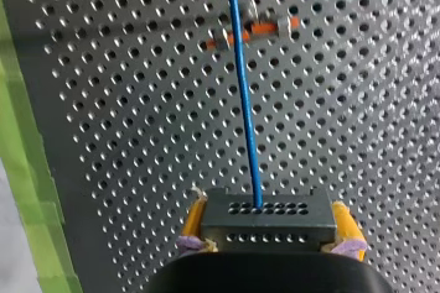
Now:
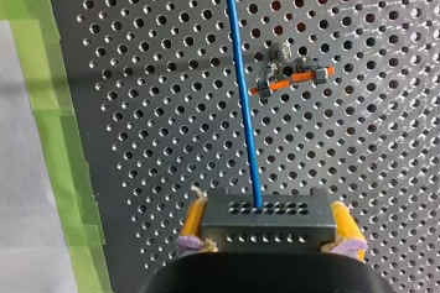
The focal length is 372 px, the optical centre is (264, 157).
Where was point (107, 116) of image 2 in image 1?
[60, 83]
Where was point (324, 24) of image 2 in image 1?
out of view
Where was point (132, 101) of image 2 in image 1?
[86, 67]
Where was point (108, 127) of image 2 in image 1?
[61, 96]
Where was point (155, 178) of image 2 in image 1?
[115, 152]
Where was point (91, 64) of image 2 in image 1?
[37, 23]
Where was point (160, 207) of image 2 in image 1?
[122, 182]
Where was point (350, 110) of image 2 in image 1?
[319, 79]
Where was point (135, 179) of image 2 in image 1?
[94, 153]
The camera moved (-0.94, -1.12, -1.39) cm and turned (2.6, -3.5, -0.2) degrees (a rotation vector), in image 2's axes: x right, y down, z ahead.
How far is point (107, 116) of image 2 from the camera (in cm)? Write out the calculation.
Same point in image 1: (60, 83)
Lens distortion: small
Corrected for the turn = (60, 83) rotated by (-2.6, 3.5, 0.2) degrees = (90, 102)
Disparity in x = 90 - 107 = -17 px
Pixels from centre = 90 - 264 = -174 px
Depth = (focal length × move right - pixels from centre × move ahead) / disparity = (372 × (-0.94) - (-174) × (-1.39)) / (-17) = (-349.68 - 241.86) / (-17) = -591.54 / (-17) = 34.8 cm
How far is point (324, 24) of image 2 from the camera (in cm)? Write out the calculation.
Same point in image 1: out of view, so can't triangulate
Depth by eye ≈ 33.2 cm
